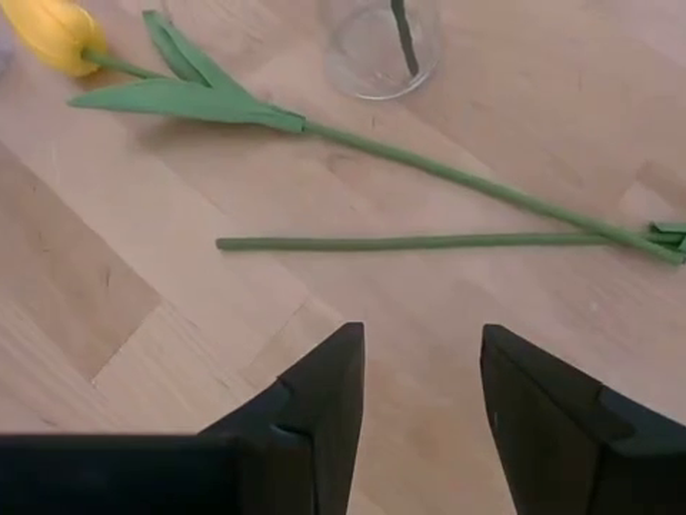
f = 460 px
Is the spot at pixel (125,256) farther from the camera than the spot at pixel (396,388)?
yes

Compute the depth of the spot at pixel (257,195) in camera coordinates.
Approximately 219 millimeters.

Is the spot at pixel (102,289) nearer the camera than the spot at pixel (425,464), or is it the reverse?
Closer: the spot at pixel (425,464)

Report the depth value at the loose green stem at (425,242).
Its depth is about 200 millimeters.

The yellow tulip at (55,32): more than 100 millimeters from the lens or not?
yes

